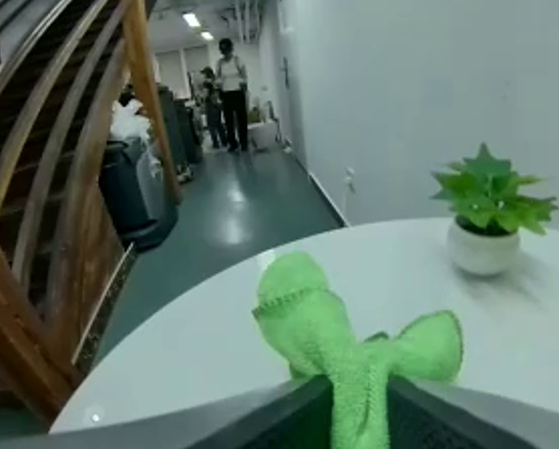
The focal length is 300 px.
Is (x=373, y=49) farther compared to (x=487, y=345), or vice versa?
(x=373, y=49)

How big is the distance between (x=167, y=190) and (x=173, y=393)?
7.692 ft

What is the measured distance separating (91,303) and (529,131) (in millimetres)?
1658

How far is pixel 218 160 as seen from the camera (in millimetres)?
3905

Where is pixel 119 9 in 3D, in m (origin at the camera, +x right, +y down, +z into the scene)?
(-1.244, -1.536, 1.933)

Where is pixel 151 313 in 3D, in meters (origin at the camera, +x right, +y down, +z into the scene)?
(-0.620, 0.413, 1.429)

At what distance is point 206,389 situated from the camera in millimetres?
186

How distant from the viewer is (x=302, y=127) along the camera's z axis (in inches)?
101.92

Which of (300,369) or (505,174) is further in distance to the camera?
(505,174)

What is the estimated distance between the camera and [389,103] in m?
0.901

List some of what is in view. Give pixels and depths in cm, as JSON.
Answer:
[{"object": "cloth", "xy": [344, 415], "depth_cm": 9.6}]

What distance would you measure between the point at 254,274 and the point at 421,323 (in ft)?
0.618

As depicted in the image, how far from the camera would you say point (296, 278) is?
0.470ft

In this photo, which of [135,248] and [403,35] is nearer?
[403,35]

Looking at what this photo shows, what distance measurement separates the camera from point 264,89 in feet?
15.582

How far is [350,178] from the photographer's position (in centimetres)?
145.5

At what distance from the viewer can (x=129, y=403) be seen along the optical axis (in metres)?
0.185

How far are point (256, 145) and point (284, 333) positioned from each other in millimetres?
4254
